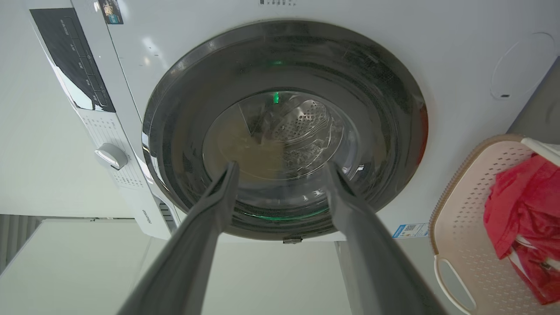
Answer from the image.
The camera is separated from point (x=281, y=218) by 47.2 centimetres.
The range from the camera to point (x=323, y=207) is 46.9 centimetres.
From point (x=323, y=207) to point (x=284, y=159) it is 13.4 centimetres.
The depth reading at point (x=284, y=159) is 48.0 centimetres.
